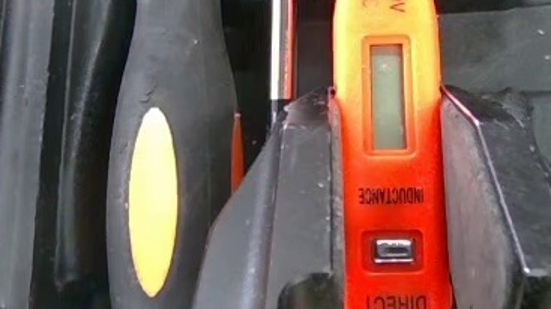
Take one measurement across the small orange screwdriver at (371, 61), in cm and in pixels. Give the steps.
True size ~ 1.7 cm
Opposite edges: (333, 63), (438, 60)
Size in pixels = sqrt((438 - 333)**2 + (63 - 60)**2) = 105 px
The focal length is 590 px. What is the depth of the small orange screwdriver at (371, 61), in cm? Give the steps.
Distance from the camera = focal length * true size / size in pixels = 590 * 1.7 / 105 = 9.6 cm
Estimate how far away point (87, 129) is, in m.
0.107
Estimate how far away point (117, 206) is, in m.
0.100
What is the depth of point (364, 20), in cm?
9.6
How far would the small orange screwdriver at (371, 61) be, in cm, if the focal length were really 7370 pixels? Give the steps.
Distance from the camera = focal length * true size / size in pixels = 7370 * 1.7 / 105 = 119.3 cm
